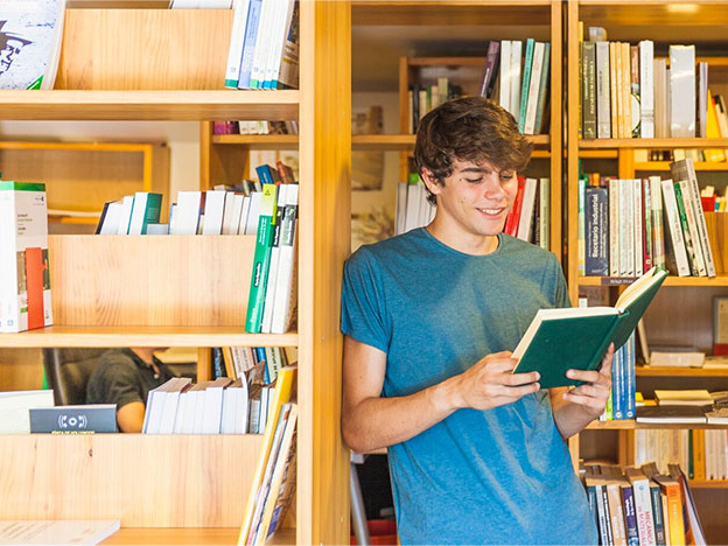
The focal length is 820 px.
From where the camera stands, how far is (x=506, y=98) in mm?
2300

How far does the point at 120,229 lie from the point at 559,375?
2.79 feet

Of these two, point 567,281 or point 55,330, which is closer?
point 55,330

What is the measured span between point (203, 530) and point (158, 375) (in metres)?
2.16

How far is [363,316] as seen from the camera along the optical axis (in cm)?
159

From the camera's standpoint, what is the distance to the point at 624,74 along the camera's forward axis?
7.34ft

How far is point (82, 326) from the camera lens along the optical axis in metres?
1.50

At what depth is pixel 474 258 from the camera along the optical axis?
1.64m

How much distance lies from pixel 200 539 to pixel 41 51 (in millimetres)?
895

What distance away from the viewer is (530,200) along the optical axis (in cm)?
233

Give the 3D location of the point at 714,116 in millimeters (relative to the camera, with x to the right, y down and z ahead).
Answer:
(1526, -683, 3529)

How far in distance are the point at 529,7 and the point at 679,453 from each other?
1.97 metres

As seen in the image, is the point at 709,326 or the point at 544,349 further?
the point at 709,326

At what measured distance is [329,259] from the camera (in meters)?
1.53

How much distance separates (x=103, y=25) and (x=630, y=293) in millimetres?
1049

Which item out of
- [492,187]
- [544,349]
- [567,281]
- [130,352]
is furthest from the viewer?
[130,352]

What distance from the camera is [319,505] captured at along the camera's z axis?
4.70 ft

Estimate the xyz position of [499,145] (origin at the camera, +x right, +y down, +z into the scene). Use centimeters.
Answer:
(26, -25, 158)

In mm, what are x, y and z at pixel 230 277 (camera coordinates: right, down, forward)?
(-244, 7, 1494)

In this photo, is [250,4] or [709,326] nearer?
[250,4]

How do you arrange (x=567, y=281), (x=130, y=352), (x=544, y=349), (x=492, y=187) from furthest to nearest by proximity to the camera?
(x=130, y=352)
(x=567, y=281)
(x=492, y=187)
(x=544, y=349)

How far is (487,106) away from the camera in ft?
5.32

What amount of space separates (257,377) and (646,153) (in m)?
2.60
